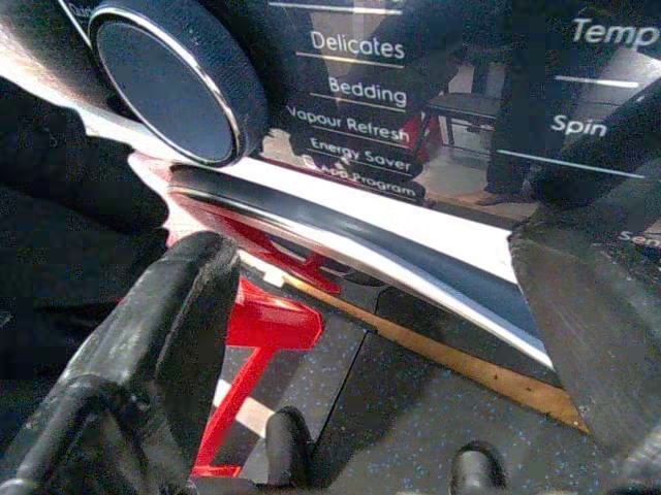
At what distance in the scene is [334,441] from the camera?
2.218 ft

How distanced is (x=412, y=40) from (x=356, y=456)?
0.686m

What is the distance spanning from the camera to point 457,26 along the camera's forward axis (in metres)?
0.072

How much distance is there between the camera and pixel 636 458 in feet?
0.205

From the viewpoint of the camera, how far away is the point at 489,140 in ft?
0.294

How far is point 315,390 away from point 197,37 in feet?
2.266

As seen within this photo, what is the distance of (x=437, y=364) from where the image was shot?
0.653 metres

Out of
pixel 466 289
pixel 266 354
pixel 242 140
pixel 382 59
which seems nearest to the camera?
pixel 382 59

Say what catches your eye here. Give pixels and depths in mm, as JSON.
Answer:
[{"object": "program dial", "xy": [170, 88], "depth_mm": 108}]

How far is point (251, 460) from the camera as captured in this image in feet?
2.361

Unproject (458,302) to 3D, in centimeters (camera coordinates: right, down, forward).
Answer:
(4.7, 2.2, 15.5)

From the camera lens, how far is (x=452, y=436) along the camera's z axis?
61.1 centimetres

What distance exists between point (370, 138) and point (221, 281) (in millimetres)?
52

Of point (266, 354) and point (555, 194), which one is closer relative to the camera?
point (555, 194)

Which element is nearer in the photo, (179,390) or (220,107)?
(179,390)

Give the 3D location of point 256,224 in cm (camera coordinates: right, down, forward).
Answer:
(-4.0, -1.0, 22.6)

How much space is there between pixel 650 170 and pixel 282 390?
73.4 cm

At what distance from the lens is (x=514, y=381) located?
61.5 centimetres
